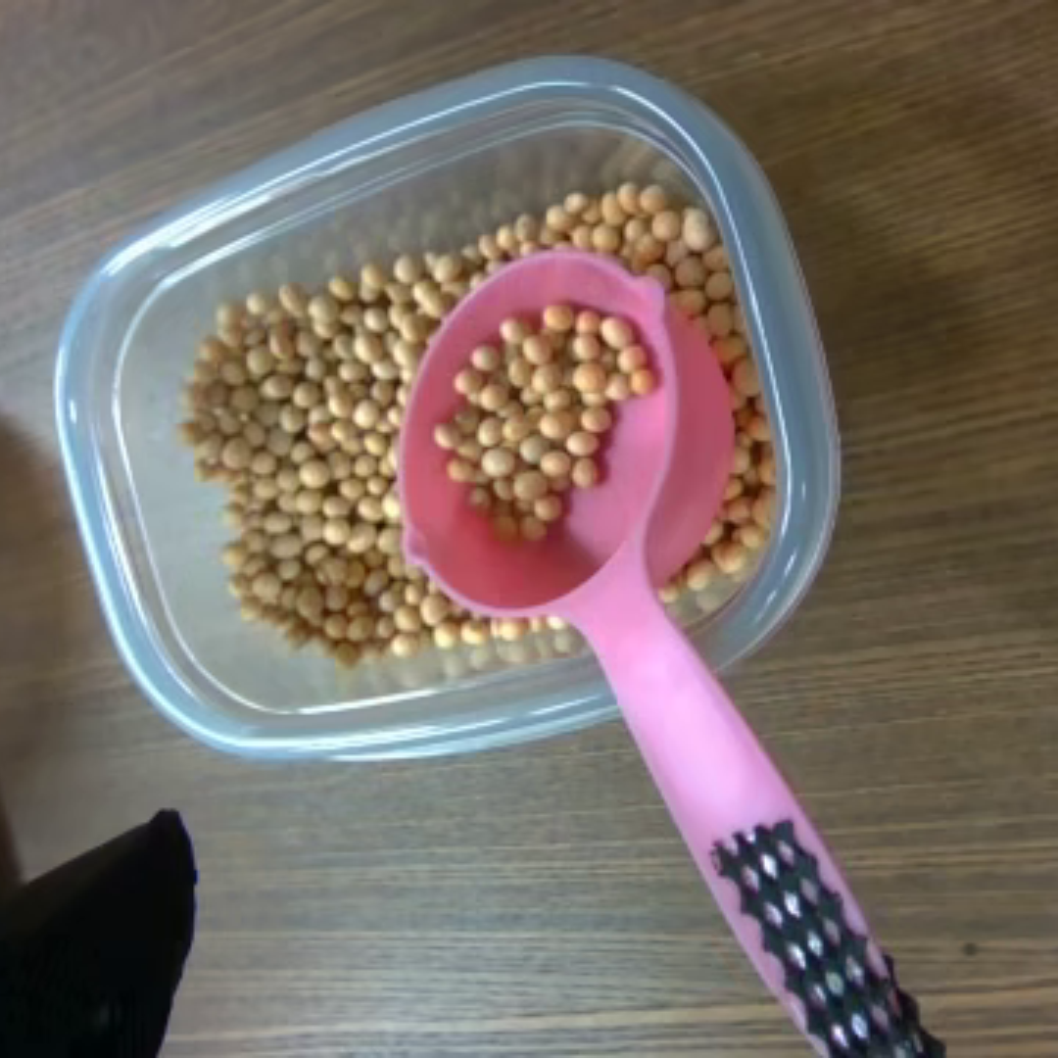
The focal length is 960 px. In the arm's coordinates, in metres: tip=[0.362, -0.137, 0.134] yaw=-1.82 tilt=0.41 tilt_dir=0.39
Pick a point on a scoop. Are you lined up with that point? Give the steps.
Scoop: at (739, 806)
Going straight down, the gripper lands at: (808, 611)
Offset right in the image ≈ -0.001 m
Offset up in the image ≈ -0.016 m
Image right, in the arm's axes = (cos(yaw), sin(yaw)) = (cos(-1.82), sin(-1.82)) = (-0.247, -0.969)
Image up, in the arm's axes = (-sin(yaw), cos(yaw)) = (0.969, -0.247)
Move = offset right × image right + offset up × image up = -0.001 × (-0.247, -0.969) + (-0.016) × (0.969, -0.247) = (-0.015, 0.005) m
Target = tip + move = (0.362, -0.137) + (-0.015, 0.005) = (0.347, -0.132) m
Distance to move = √((-0.015)² + 0.005²) = 0.016 m
Lined up (within 0.02 m)? 0.016 < 0.02, so yes
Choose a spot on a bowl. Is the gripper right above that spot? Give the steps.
Bowl: at (471, 151)
Going straight down, the gripper lands at: (808, 611)
Offset right in the image ≈ -0.056 m
Offset up in the image ≈ 0.096 m
Image right, in the arm's axes = (cos(yaw), sin(yaw)) = (cos(-1.82), sin(-1.82)) = (-0.247, -0.969)
Image up, in the arm's axes = (-sin(yaw), cos(yaw)) = (0.969, -0.247)
Move = offset right × image right + offset up × image up = -0.056 × (-0.247, -0.969) + 0.096 × (0.969, -0.247) = (0.107, 0.031) m
Target = tip + move = (0.362, -0.137) + (0.107, 0.031) = (0.469, -0.106) m
Distance to move = √(0.107² + 0.031²) = 0.111 m
Lined up (within 0.02 m)? 0.111 ≥ 0.02, so no
